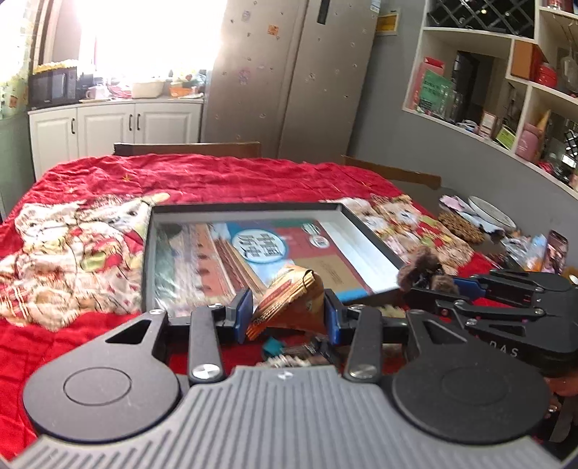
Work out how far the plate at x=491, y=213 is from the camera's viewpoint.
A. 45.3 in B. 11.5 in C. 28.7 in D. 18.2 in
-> C.
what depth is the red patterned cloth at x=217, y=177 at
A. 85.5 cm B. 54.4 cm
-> B.
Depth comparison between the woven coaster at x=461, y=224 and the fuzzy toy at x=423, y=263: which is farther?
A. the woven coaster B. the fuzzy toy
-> A.
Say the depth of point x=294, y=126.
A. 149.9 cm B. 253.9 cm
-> A.
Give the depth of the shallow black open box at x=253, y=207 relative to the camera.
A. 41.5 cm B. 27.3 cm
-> A.
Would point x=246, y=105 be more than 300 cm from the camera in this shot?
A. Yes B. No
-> B.
